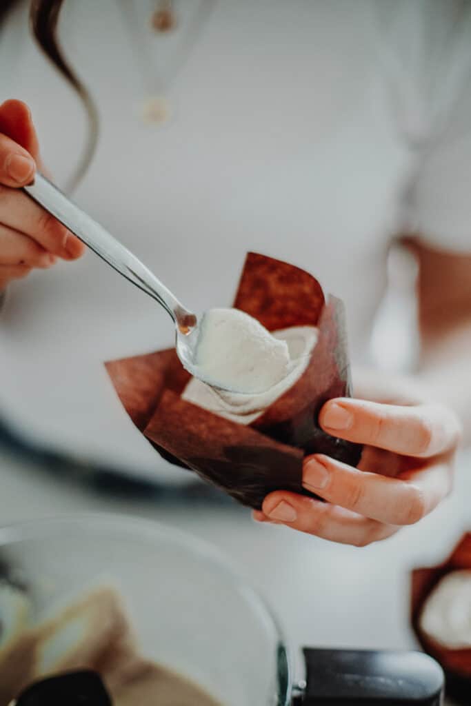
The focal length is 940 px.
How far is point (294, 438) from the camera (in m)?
0.354
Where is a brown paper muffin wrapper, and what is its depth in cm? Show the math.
Location: (276, 424)
Edge pixels: (173, 462), (343, 305)
Span in the image = √((343 - 173)² + (462 - 305)²) = 231 px
Physical span ≈ 8.8 cm
Depth = focal length · physical span / span in the image = 940 · 8.8 / 231 = 35.8 cm
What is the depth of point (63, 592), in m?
0.449
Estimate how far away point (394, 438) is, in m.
0.370
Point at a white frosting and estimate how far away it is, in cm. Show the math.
Location: (262, 400)
Edge pixels: (209, 411), (317, 337)
Span in the image = √((317 - 209)² + (411 - 337)²) = 131 px
Physical span ≈ 5.0 cm
Depth = focal length · physical span / span in the image = 940 · 5.0 / 131 = 35.9 cm
